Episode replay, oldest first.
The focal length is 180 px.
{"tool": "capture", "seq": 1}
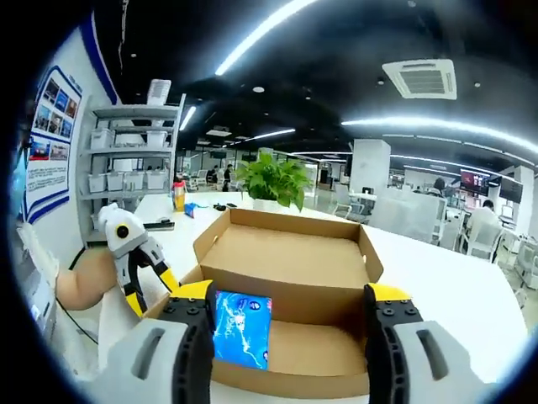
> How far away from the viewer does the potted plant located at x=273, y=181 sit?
0.73 metres
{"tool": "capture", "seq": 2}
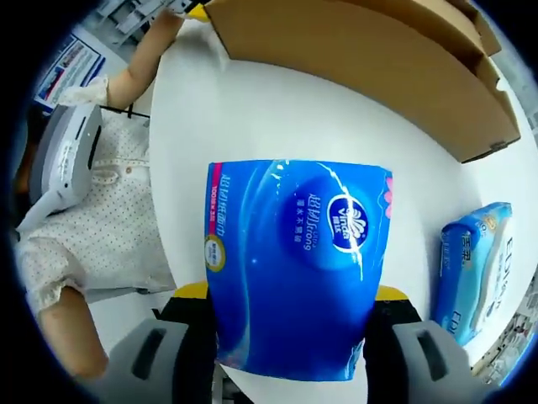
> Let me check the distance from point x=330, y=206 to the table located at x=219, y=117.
0.15 metres
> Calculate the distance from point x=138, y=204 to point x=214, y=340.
0.27 metres
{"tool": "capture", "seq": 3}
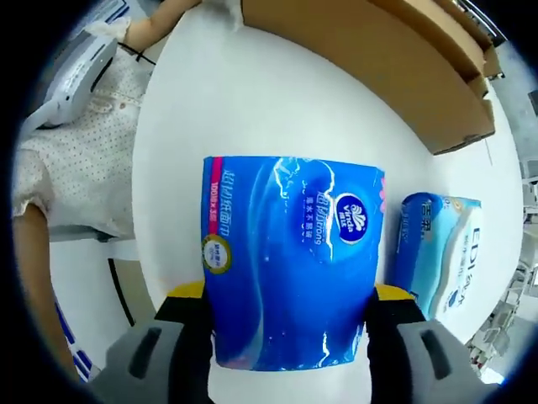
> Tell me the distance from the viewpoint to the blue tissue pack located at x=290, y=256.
0.07 metres
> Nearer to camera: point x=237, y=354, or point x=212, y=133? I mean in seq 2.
Point x=237, y=354
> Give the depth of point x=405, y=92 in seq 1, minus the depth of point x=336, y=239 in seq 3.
1.67 metres
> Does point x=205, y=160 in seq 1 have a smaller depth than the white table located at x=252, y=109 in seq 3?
No
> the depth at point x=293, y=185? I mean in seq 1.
0.76 metres
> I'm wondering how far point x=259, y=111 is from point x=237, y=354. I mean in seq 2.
0.18 metres
